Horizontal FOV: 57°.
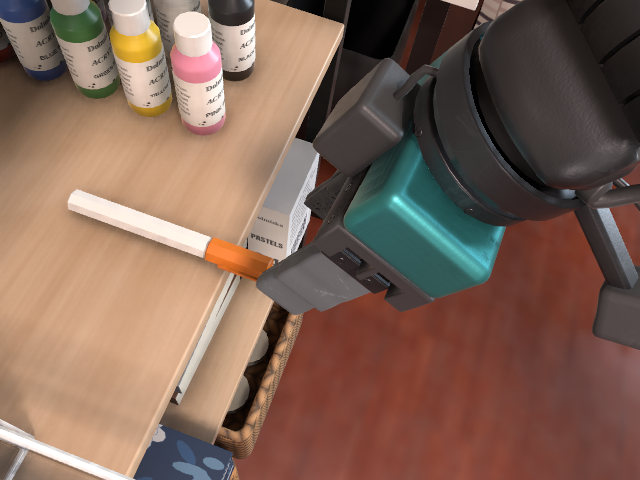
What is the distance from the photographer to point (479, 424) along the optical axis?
1.169 meters

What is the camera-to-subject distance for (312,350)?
120.9cm

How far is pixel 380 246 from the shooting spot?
208 millimetres

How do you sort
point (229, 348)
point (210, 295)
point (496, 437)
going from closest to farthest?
point (210, 295), point (229, 348), point (496, 437)

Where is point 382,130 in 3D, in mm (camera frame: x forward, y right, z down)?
(210, 22, -39)

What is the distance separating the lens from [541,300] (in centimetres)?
131.1

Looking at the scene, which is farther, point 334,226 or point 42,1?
point 42,1

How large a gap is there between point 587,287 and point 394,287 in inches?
49.20

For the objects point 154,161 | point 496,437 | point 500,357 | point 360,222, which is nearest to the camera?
point 360,222

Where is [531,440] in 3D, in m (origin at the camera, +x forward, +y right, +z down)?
(1.163, 0.420, 0.398)

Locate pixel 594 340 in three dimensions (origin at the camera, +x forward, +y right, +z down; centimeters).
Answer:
(127.7, 59.8, 21.9)

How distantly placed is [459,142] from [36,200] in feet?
1.090

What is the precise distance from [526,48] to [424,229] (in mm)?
62

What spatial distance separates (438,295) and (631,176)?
1.502m

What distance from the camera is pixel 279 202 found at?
626 mm

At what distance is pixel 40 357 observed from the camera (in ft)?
1.179

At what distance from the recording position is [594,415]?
1199 mm

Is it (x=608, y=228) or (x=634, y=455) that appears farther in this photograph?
(x=634, y=455)

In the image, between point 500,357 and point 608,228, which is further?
point 500,357

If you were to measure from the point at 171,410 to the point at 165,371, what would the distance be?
0.346 metres

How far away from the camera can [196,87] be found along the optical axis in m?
0.401

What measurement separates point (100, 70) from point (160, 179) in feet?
0.306

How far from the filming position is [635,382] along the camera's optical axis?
1.240m
